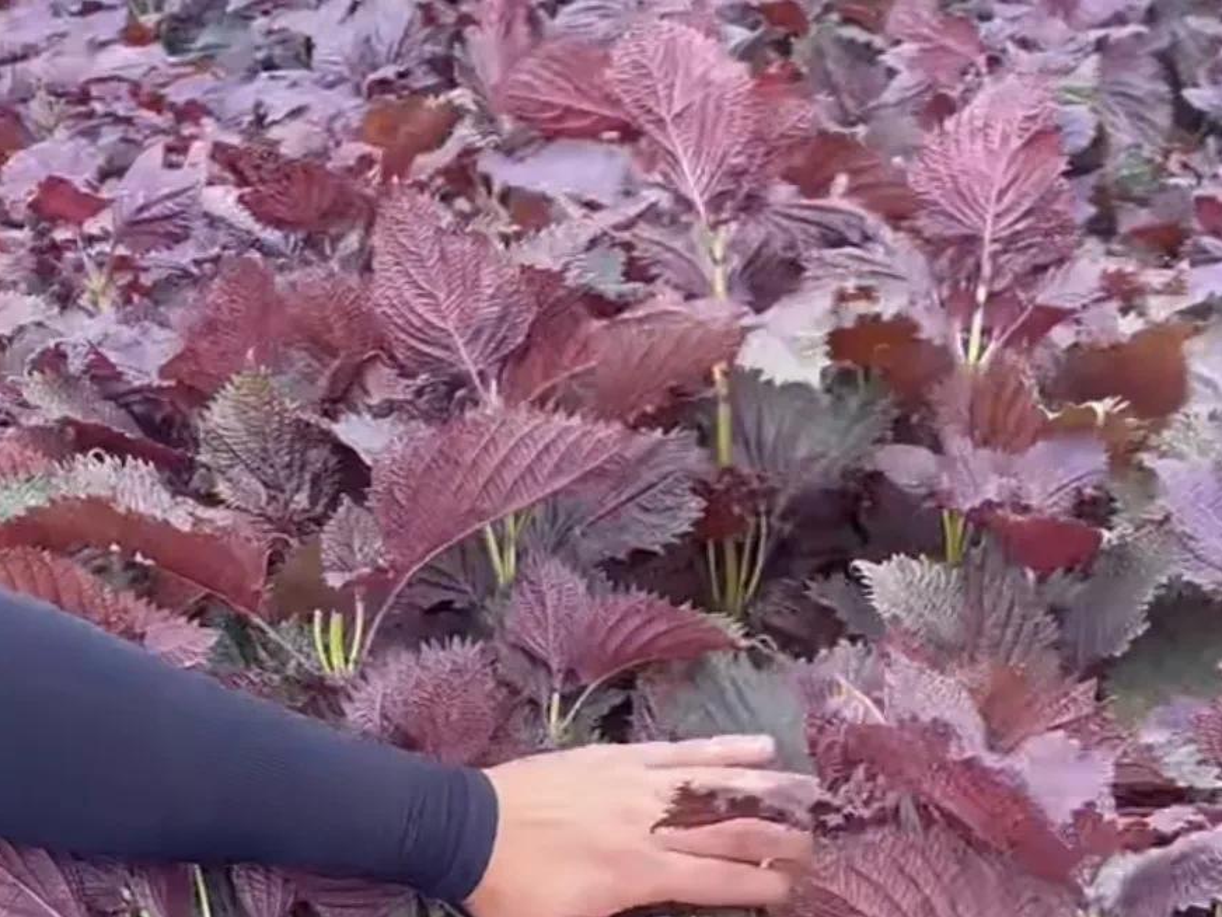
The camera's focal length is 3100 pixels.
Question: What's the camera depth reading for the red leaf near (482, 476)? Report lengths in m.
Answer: Its depth is about 1.66 meters.

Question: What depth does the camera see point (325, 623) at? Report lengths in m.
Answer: Looks like 1.73 meters.

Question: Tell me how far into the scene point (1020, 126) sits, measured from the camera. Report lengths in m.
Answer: Point (1020, 126) sits about 1.84 meters away.

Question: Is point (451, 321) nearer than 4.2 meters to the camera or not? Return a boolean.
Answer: True

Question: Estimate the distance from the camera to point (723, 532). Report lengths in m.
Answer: It's roughly 1.82 meters from the lens.

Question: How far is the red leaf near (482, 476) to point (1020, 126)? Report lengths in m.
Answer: Straight line: 0.41 meters.

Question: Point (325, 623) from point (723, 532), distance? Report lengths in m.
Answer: About 0.24 meters apart.

